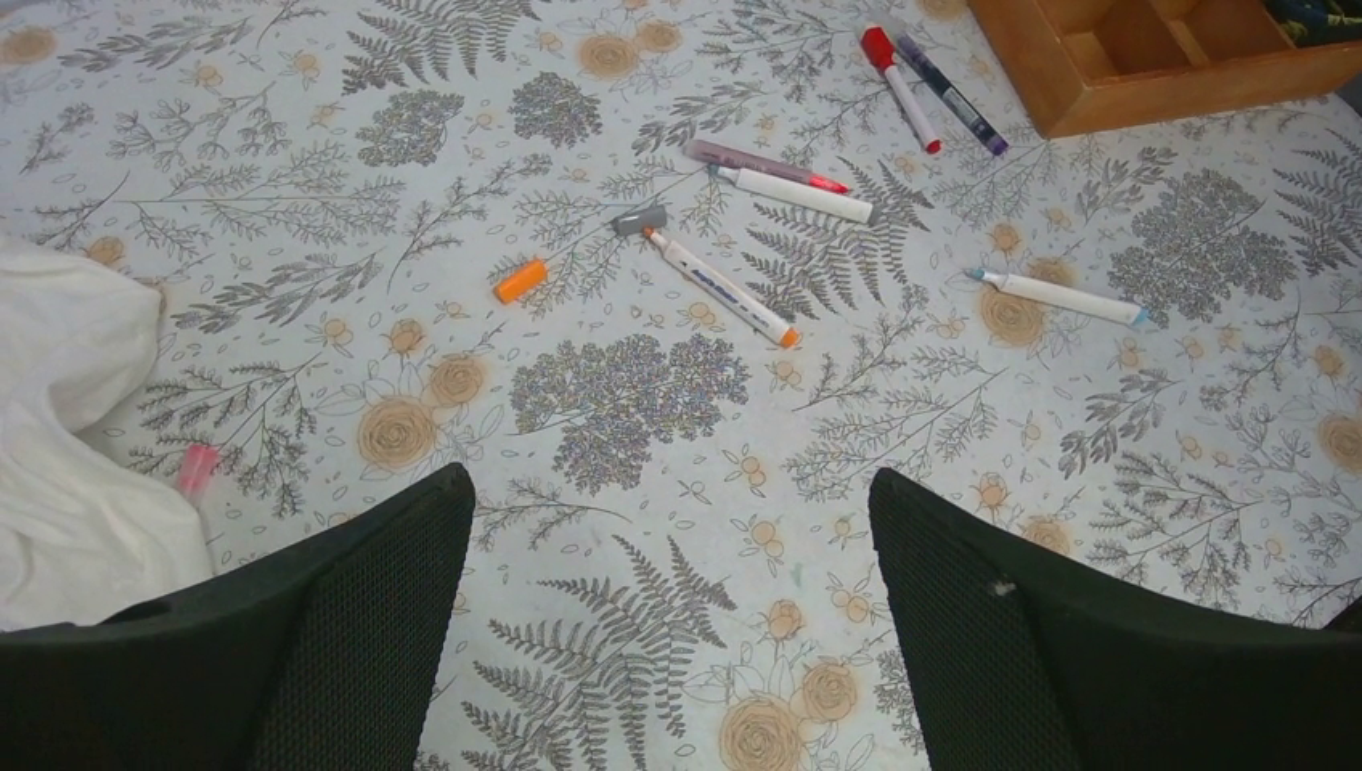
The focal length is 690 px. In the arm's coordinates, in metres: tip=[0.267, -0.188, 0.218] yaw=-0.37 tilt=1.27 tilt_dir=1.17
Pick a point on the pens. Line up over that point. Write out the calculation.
Pens: at (720, 286)
Going straight down, the gripper lands at: (634, 594)
Offset right in the picture ≈ 0.044 m
Offset up in the picture ≈ 0.172 m
Picture right, in the arm's axes = (cos(yaw), sin(yaw)) = (cos(-0.37), sin(-0.37)) = (0.932, -0.362)
Picture up, in the arm's axes = (-sin(yaw), cos(yaw)) = (0.362, 0.932)
Move = offset right × picture right + offset up × picture up = 0.044 × (0.932, -0.362) + 0.172 × (0.362, 0.932) = (0.103, 0.144) m
New position = tip + move = (0.267, -0.188) + (0.103, 0.144) = (0.370, -0.044) m
Distance to move = √(0.103² + 0.144²) = 0.177 m
Lined up before moving (within 0.02 m)? 0.177 ≥ 0.02, so no
